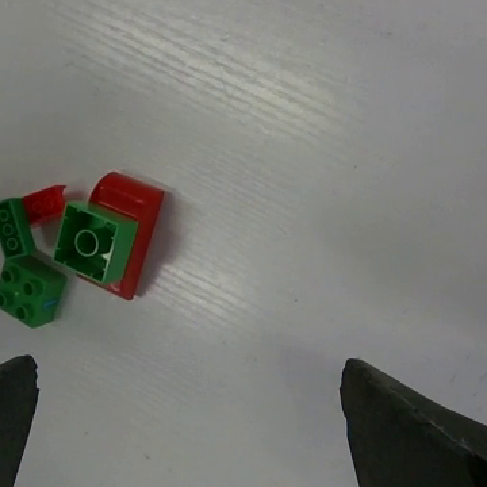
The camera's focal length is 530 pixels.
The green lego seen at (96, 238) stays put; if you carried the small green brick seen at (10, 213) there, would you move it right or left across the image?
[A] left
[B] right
[B]

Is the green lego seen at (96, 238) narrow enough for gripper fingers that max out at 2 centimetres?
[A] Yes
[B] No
[B]

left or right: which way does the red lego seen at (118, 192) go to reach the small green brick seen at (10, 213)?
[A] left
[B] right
[A]

